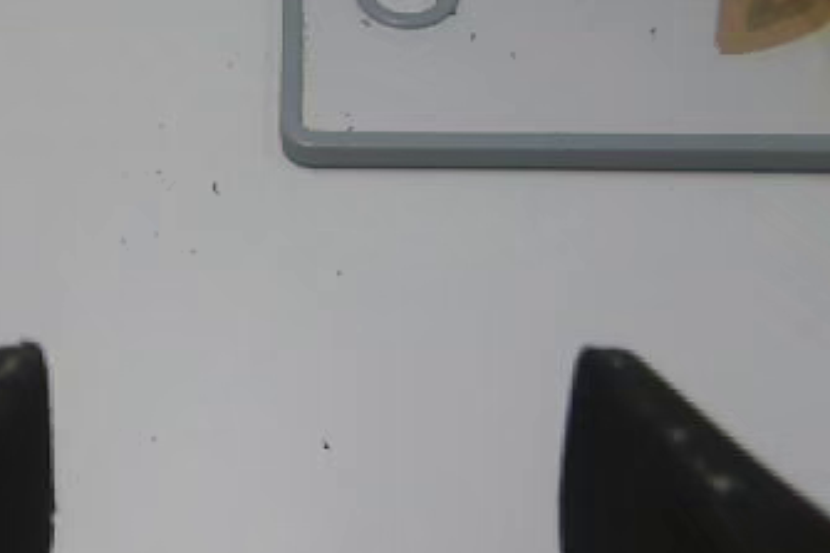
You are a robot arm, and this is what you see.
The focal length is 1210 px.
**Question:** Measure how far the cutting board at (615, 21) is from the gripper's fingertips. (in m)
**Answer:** 0.360

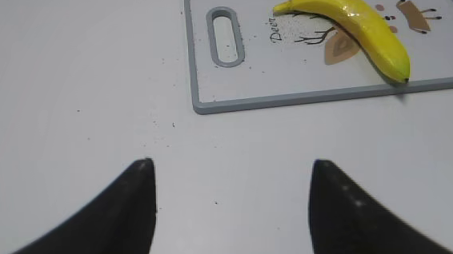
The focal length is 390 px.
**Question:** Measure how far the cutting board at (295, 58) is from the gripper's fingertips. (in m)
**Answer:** 0.360

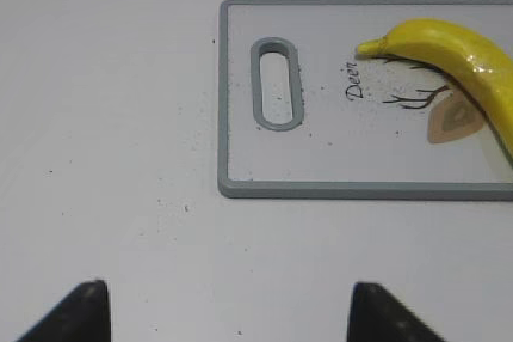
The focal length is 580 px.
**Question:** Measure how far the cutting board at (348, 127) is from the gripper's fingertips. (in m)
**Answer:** 0.354

